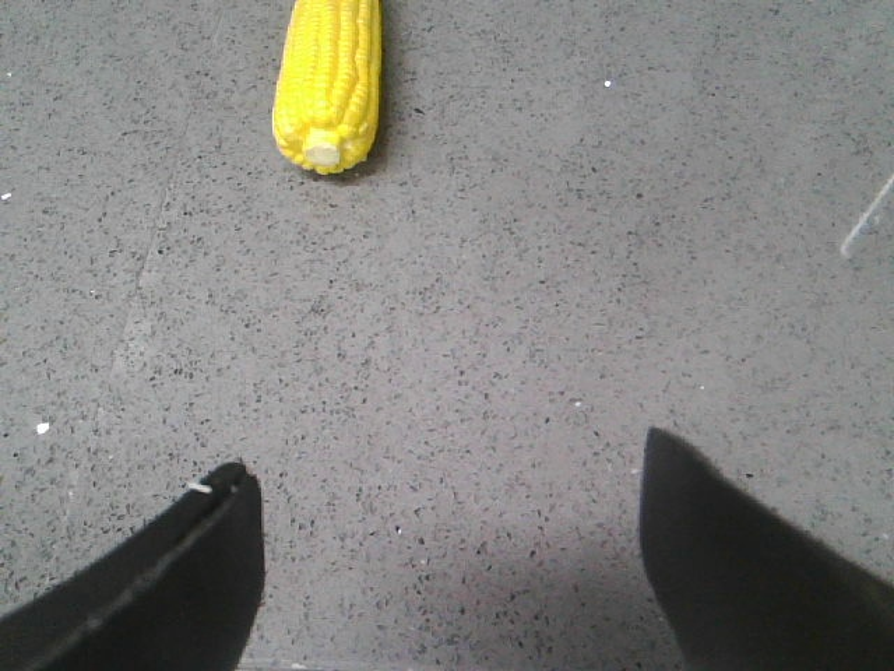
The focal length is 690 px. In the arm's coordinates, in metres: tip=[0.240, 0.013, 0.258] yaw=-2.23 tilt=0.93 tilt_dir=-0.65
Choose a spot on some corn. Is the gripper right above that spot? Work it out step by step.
Corn: pixel (330, 73)
Spot straight below the gripper: (471, 642)
Offset right in the image ≈ -0.057 m
Offset up in the image ≈ 0.237 m
Image right, in the arm's axes = (cos(yaw), sin(yaw)) = (cos(-2.23), sin(-2.23)) = (-0.612, -0.790)
Image up, in the arm's axes = (-sin(yaw), cos(yaw)) = (0.790, -0.612)
Move = offset right × image right + offset up × image up = -0.057 × (-0.612, -0.790) + 0.237 × (0.790, -0.612) = (0.222, -0.100) m
New position = tip + move = (0.240, 0.013) + (0.222, -0.100) = (0.462, -0.087) m
Distance to move = √(0.222² + (-0.100)²) = 0.243 m
Lined up (within 0.02 m)? 0.243 ≥ 0.02, so no
